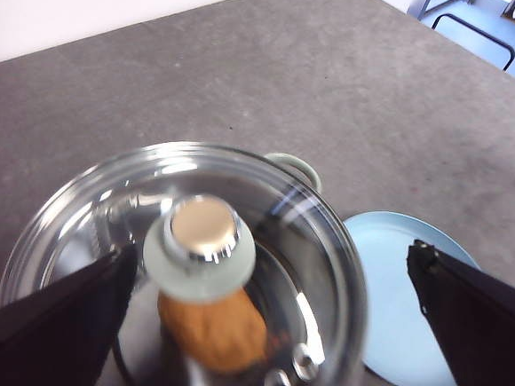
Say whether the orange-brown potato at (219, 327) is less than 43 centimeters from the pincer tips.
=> Yes.
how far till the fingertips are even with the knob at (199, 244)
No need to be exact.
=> Around 9 centimeters to go.
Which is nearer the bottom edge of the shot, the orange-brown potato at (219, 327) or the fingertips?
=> The orange-brown potato at (219, 327) is closer to the bottom edge than the fingertips.
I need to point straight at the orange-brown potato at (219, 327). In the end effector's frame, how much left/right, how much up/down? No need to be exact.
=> Move 4 centimeters left and 14 centimeters down.
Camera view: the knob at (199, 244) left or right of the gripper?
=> Should be left.
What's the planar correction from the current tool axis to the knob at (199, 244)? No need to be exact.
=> You'd move 4 centimeters left and 5 centimeters down.
